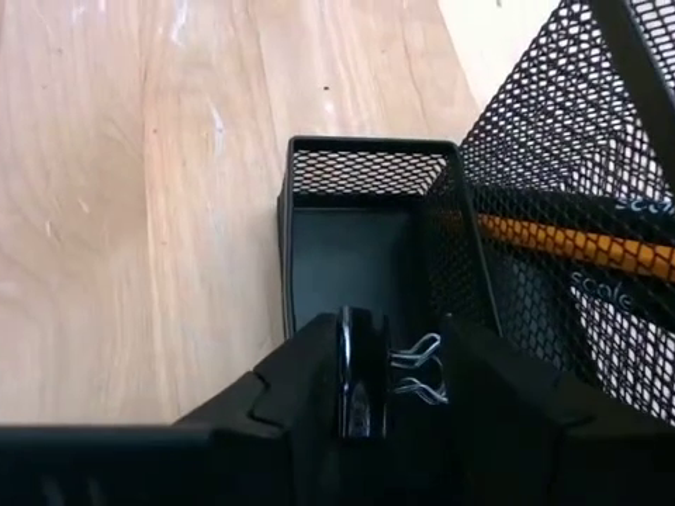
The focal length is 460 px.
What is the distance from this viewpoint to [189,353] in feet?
0.423

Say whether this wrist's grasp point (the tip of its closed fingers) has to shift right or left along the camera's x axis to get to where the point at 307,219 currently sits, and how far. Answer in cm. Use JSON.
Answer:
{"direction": "left", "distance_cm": 2.1}

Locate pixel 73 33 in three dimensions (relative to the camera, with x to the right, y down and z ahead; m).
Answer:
(-0.092, -0.077, 0.158)

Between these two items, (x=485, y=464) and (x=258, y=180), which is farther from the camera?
(x=258, y=180)

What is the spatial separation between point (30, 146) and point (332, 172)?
0.308 ft

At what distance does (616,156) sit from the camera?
0.312ft

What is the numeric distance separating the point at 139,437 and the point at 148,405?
97mm

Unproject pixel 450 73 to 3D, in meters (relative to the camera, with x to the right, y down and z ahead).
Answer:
(0.048, -0.076, 0.191)

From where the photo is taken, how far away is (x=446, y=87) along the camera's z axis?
0.616ft

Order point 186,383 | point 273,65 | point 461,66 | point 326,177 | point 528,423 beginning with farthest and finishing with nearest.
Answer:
point 461,66, point 273,65, point 326,177, point 186,383, point 528,423

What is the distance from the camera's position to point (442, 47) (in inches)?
7.71

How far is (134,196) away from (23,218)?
0.031 meters

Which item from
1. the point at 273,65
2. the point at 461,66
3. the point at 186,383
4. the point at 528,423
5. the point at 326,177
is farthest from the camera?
the point at 461,66

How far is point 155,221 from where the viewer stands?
140 millimetres

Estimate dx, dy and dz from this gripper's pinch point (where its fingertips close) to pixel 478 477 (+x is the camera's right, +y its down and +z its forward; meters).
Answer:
(0.015, 0.022, -0.026)

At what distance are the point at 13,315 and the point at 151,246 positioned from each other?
0.130 feet

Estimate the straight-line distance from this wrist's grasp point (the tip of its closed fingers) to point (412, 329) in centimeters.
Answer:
3.7

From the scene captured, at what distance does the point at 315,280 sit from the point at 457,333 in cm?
6.5

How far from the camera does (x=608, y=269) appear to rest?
0.095 m

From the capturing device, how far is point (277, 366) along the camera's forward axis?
0.078m

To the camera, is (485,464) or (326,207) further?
(326,207)

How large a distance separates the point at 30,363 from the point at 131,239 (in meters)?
0.042

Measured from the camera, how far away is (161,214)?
14.2cm

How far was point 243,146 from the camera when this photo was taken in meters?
0.157

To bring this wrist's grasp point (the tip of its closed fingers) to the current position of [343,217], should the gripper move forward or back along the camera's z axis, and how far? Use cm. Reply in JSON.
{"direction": "forward", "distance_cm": 4.9}

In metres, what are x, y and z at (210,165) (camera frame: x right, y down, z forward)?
(-0.042, -0.029, 0.151)

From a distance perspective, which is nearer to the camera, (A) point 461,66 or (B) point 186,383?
(B) point 186,383
